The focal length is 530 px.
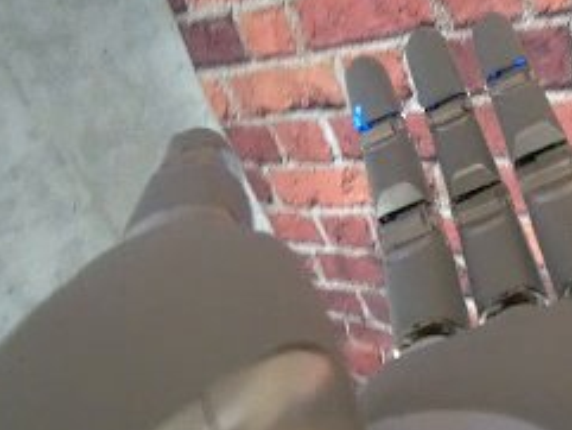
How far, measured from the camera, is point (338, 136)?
0.69 metres

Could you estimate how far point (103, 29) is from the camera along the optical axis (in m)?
0.81

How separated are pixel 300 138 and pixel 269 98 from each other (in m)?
0.06

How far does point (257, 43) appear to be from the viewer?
2.299 feet

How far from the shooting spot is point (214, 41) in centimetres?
75.6

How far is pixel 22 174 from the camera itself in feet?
2.50

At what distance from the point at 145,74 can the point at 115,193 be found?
0.525ft

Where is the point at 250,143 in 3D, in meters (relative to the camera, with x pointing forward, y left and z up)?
(0.824, 0.043, 0.097)

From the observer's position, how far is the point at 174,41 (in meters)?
0.82

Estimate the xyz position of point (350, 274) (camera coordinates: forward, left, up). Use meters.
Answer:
(0.836, -0.103, -0.084)

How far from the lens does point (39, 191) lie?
0.77m

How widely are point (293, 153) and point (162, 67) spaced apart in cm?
23.4

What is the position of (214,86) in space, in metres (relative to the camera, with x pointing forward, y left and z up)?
(0.810, 0.089, 0.168)

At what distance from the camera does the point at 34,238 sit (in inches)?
30.44

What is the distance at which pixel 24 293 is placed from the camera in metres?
0.77
